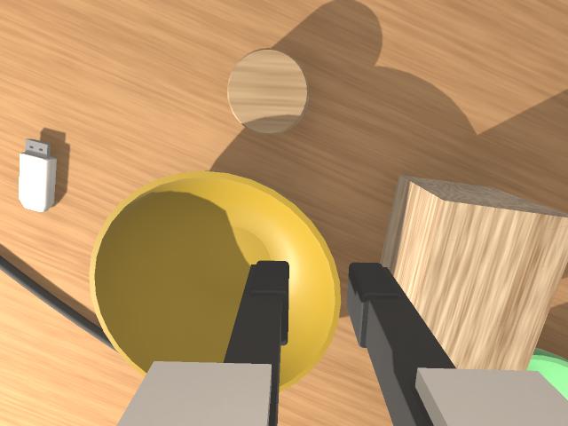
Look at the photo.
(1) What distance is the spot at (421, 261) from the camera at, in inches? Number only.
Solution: 5.9
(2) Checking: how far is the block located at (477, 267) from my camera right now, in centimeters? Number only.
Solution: 14.1
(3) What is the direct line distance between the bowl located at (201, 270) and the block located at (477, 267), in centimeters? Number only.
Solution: 16.1
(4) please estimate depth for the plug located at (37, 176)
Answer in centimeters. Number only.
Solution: 21.1
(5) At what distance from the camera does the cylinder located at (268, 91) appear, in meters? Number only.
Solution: 0.173
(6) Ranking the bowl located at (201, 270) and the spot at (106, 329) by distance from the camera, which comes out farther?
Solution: bowl located at (201, 270)
